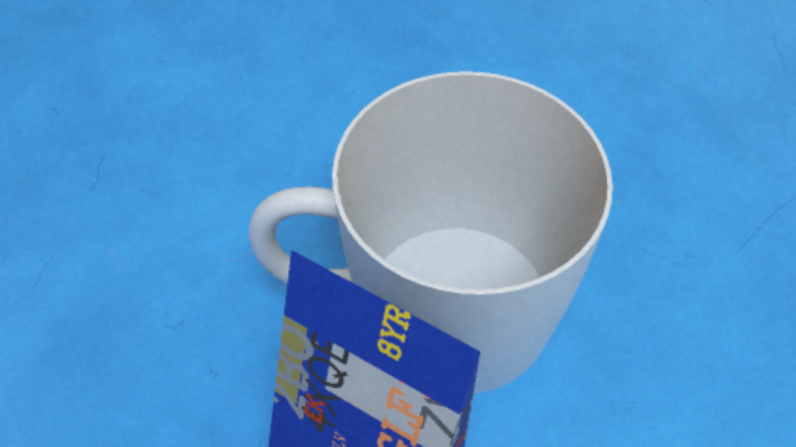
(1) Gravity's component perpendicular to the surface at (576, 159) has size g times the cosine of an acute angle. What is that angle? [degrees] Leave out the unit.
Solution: 88
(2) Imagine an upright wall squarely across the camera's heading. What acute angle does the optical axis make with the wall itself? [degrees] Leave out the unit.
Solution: 34
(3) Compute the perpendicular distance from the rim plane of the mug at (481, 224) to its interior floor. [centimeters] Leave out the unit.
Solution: 9.4
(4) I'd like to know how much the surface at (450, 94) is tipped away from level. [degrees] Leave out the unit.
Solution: 89
